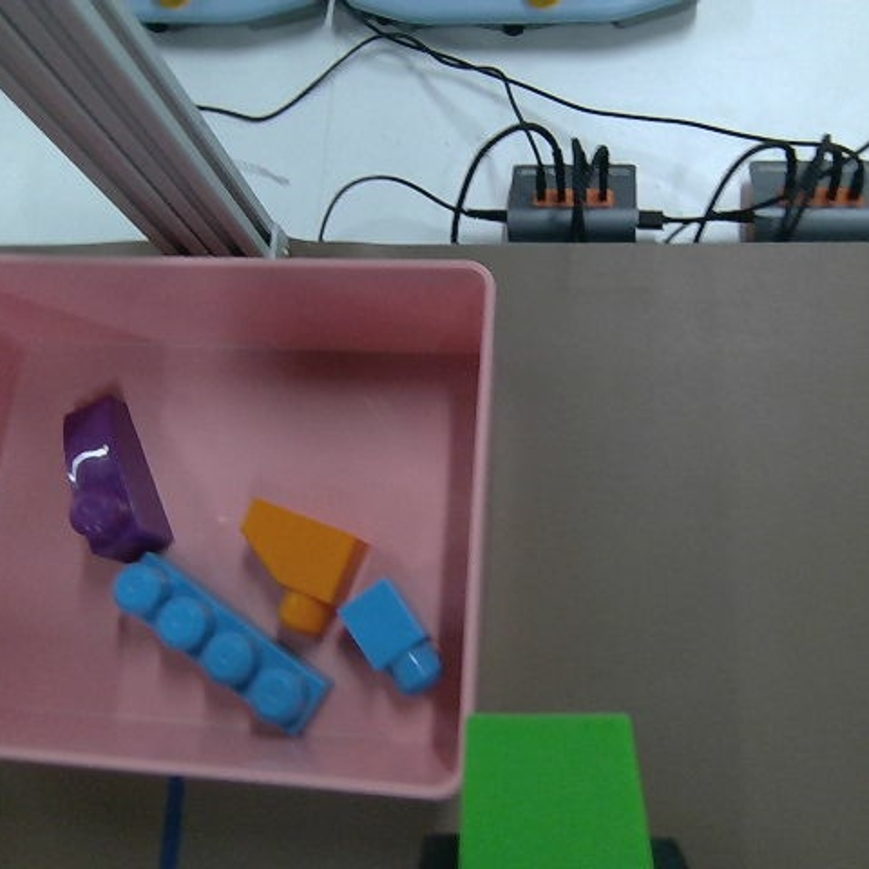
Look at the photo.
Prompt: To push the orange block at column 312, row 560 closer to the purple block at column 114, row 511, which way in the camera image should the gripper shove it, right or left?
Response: left

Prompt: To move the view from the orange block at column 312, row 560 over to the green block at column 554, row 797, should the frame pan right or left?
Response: right

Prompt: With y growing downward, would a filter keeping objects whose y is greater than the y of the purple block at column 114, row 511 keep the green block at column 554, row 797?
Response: yes

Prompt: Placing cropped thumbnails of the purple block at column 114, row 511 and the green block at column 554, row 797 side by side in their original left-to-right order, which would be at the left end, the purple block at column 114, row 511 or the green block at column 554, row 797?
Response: the purple block

